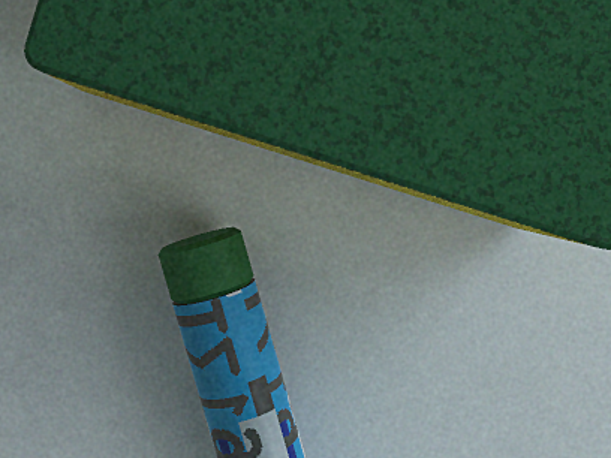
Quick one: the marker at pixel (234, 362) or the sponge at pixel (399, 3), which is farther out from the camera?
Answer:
marker
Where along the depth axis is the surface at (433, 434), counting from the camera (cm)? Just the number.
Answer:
17.2
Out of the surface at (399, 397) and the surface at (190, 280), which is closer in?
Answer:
surface at (190, 280)
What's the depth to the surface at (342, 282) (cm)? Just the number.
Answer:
16.7
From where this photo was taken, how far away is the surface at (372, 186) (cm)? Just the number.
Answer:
16.6
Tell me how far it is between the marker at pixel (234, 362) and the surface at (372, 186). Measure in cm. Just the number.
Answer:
4.9
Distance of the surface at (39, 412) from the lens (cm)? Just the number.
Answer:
16.3
